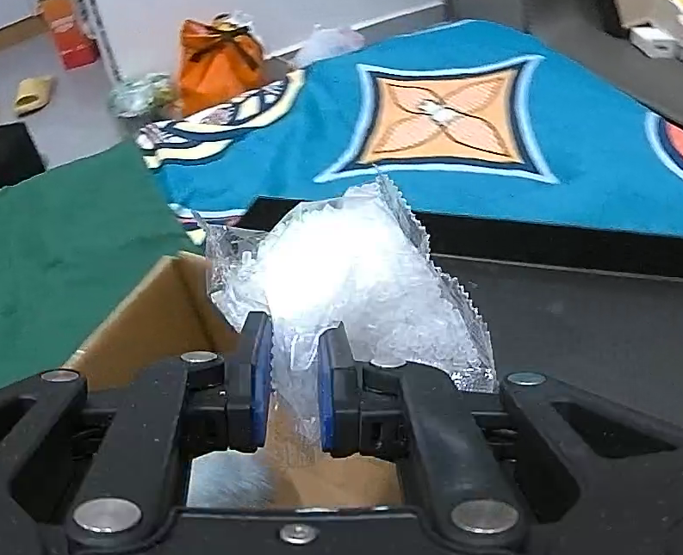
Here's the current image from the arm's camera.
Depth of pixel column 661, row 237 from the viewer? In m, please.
0.335
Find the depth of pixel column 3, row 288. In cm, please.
47.2
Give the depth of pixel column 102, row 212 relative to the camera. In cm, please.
52.3
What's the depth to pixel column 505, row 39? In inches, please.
23.6
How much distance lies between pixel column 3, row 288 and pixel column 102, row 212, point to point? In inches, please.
4.3
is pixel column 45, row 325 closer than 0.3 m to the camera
no
